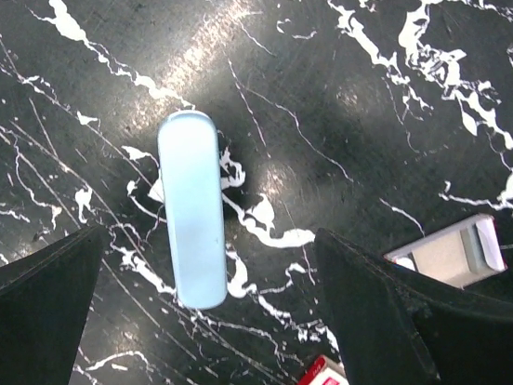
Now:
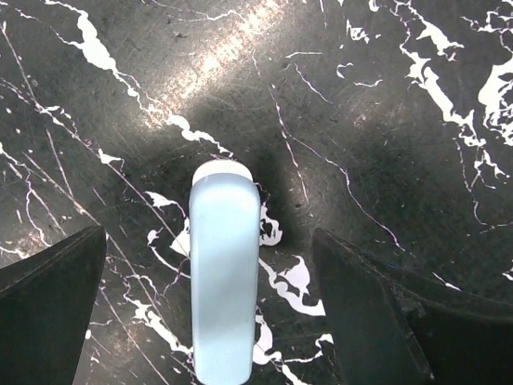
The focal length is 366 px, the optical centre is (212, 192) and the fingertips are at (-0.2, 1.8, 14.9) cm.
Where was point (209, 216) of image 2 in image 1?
[173, 148]
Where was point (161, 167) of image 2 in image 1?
[133, 123]
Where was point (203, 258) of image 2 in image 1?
[173, 189]
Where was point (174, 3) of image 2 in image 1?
out of view
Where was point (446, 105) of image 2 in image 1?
[373, 50]
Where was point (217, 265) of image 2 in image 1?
[185, 195]
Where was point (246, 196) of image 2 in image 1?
[205, 127]
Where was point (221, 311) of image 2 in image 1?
[194, 234]
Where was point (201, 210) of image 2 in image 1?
[164, 143]
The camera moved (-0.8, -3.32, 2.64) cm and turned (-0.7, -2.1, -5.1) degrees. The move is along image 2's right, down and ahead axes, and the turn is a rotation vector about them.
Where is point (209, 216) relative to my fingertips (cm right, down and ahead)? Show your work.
Match in image 1: (173, 148)
Lens distortion: small
With the camera's turn undone = (173, 148) rotated by (0.7, 2.1, 5.1) degrees = (191, 141)
Disparity in y = 141 - 216 = -75 px
Pixels from centre = 141 - 192 = -51 px
Depth = (focal length × move down - pixels from centre × move ahead) / disparity = (366 × (-3.32) - (-51) × 2.64) / (-75) = (-1215.12 - (-134.64)) / (-75) = -1080.48 / (-75) = 14.4 cm
Right of the camera = (x - centre x) × depth / focal length = (209 - 212) × 14.4 / 366 = -0.1 cm
Down from the camera = (y - centre y) × depth / focal length = (216 - 192) × 14.4 / 366 = 0.9 cm
From the fingertips = (right, down, depth) - fingertips = (-0.1, 0.9, 14.4) - (-0.2, 1.8, 14.9) = (0.1, -0.9, -0.5) cm
Between the fingers? yes
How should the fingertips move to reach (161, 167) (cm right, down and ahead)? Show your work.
Match in image 1: (133, 123)
Lens distortion: small
With the camera's turn undone = (133, 123) rotated by (0.7, 2.1, 5.1) degrees = (153, 113)
Disparity in y = 113 - 167 = -54 px
Pixels from centre = 113 - 192 = -79 px
Depth = (focal length × move down - pixels from centre × move ahead) / disparity = (366 × (-3.32) - (-79) × 2.64) / (-54) = (-1215.12 - (-208.56)) / (-54) = -1006.56 / (-54) = 18.6 cm
Right of the camera = (x - centre x) × depth / focal length = (161 - 212) × 18.6 / 366 = -2.6 cm
Down from the camera = (y - centre y) × depth / focal length = (167 - 192) × 18.6 / 366 = -1.3 cm
From the fingertips = (right, down, depth) - fingertips = (-2.6, -1.3, 18.6) - (-0.2, 1.8, 14.9) = (-2.4, -3.1, 3.7) cm
Between the fingers? no
